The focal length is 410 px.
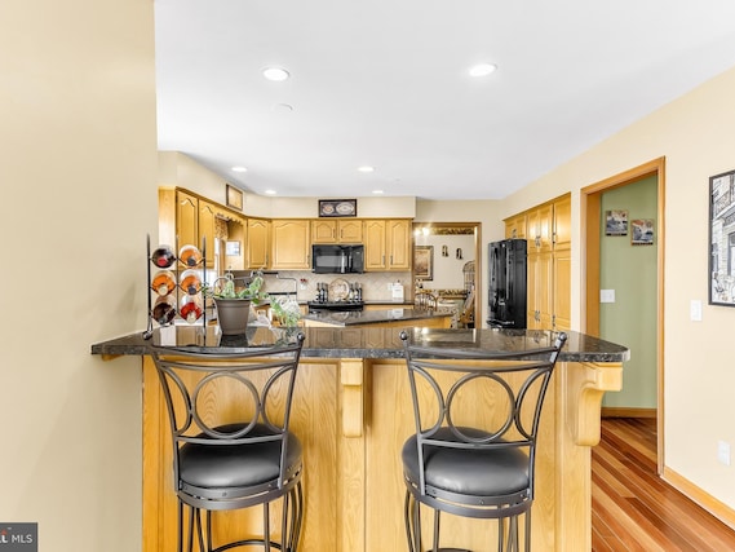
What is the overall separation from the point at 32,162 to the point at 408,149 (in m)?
3.05

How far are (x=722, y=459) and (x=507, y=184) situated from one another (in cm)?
361

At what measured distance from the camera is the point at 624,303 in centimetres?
392

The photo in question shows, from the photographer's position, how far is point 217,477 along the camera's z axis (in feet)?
4.02

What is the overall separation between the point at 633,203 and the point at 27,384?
4565 mm

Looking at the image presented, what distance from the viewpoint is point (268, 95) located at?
261 centimetres

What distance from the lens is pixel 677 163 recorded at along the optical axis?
2.70 m

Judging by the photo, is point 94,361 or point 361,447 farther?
point 361,447

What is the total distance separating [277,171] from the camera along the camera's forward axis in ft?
14.7

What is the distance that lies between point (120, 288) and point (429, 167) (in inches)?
136

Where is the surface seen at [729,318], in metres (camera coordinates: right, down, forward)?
(2.03, 0.24, 2.32)

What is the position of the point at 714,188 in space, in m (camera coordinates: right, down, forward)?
(2.01, -0.51, 2.39)

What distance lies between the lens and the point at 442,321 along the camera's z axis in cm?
383

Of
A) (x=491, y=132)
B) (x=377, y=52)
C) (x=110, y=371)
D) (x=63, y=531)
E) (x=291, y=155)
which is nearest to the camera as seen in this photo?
(x=63, y=531)

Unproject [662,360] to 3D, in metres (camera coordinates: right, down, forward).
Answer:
(2.04, 0.58, 2.86)

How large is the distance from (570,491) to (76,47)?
2409mm

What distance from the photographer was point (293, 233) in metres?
5.96

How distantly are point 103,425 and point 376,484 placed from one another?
3.47ft

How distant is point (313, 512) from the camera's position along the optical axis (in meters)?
1.67

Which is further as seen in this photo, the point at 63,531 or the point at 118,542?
the point at 118,542

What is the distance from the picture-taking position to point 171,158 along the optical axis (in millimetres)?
3742

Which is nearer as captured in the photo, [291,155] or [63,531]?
[63,531]

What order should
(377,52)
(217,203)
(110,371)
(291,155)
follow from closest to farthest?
(110,371) < (377,52) < (291,155) < (217,203)
